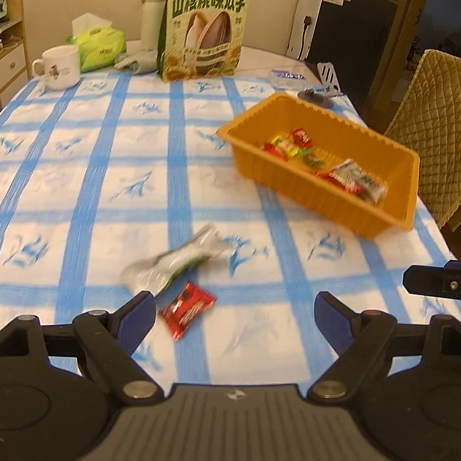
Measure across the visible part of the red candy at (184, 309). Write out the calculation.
Real size ≈ 2.5 cm
Edge pixels: (174, 299), (194, 318)
Size in pixels = √((194 − 174)² + (318 − 299)²) = 28 px
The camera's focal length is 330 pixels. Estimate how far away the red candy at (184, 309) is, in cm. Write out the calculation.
Distance = focal length × real size / size in pixels = 330 × 2.5 / 28 = 29.5 cm
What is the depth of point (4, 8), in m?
0.91
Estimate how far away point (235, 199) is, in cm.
42.7
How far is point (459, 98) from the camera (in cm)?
75.1
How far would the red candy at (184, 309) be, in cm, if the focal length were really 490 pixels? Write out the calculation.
Distance = focal length × real size / size in pixels = 490 × 2.5 / 28 = 43.8 cm
